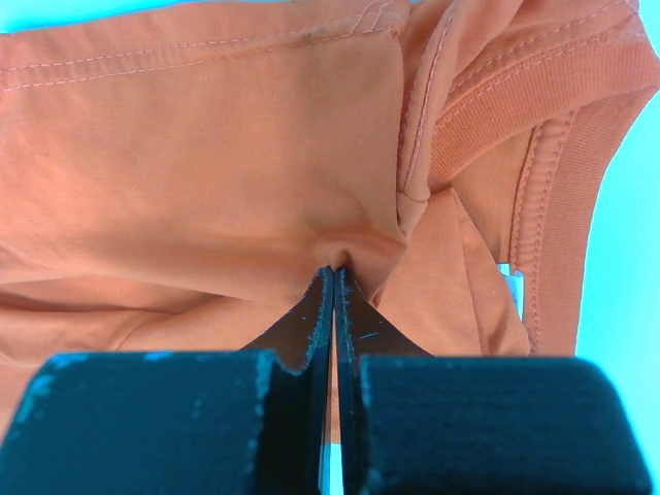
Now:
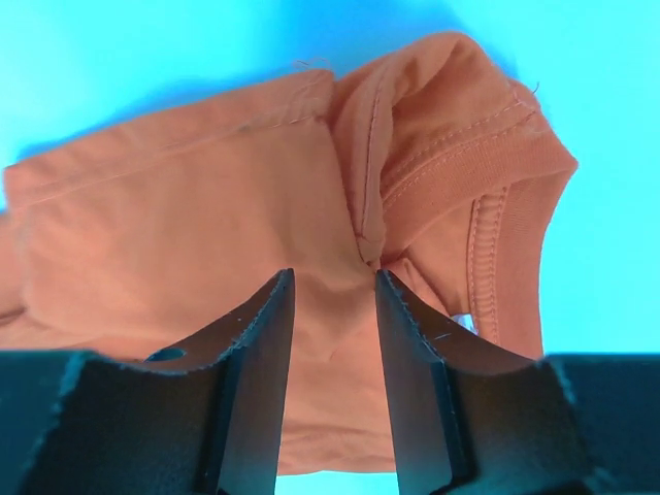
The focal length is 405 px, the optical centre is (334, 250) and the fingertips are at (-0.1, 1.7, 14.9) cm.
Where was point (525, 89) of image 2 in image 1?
out of view
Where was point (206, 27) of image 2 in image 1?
out of view
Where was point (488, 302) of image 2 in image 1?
[532, 248]
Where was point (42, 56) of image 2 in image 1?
out of view
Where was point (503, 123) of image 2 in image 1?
[598, 25]
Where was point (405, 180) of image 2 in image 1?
[467, 96]
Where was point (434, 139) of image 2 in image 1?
[511, 45]
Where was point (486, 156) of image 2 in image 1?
[567, 67]
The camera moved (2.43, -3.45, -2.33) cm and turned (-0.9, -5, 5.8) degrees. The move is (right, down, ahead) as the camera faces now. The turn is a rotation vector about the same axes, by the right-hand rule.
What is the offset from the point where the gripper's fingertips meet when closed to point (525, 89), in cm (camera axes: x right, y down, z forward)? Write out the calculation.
Same point in image 1: out of view, so can't triangulate
Depth ≈ 13.6 cm
Right of the camera = (x − centre x) × depth ÷ focal length = (525 − 334) × 13.6 ÷ 405 = 6.4 cm
Down from the camera = (y − centre y) × depth ÷ focal length = (89 − 250) × 13.6 ÷ 405 = -5.4 cm
Offset = (right, down, depth) − fingertips = (6.4, -5.4, 13.6) − (-0.1, 1.7, 14.9) = (6.5, -7.1, -1.3) cm
Would closing now pinch that exact spot? no
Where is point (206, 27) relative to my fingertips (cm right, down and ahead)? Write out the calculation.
Same point in image 1: out of view, so can't triangulate
Depth ≈ 14.3 cm
Right of the camera = (x − centre x) × depth ÷ focal length = (206 − 334) × 14.3 ÷ 405 = -4.5 cm
Down from the camera = (y − centre y) × depth ÷ focal length = (27 − 250) × 14.3 ÷ 405 = -7.9 cm
Offset = (right, down, depth) − fingertips = (-4.5, -7.9, 14.3) − (-0.1, 1.7, 14.9) = (-4.4, -9.6, -0.6) cm
Would closing now pinch that exact spot? no
